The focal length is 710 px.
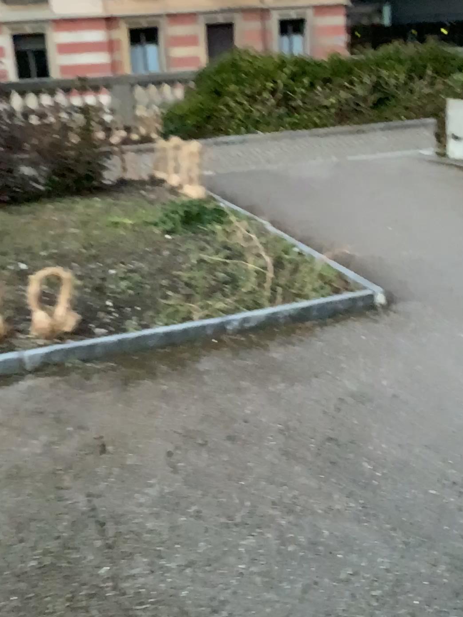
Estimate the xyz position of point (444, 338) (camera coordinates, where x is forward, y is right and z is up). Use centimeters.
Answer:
(335, 100, -14)

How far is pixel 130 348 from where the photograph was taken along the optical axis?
344 cm

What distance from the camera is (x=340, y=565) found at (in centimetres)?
204

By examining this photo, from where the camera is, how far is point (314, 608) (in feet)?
6.24

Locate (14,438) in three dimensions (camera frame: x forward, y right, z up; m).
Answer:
(2.78, -0.84, -0.50)

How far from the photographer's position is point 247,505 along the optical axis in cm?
231

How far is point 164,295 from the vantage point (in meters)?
3.96

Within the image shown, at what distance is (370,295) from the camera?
3660mm

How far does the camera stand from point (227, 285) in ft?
13.3

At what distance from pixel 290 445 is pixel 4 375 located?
142 centimetres

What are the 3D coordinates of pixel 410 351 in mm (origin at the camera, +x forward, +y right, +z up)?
(3247, 815, -196)

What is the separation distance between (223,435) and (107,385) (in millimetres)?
690

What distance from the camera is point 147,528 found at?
2.23 meters

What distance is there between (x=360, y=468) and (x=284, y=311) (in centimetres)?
118

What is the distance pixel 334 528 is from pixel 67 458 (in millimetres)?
1013

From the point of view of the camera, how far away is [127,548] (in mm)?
2152
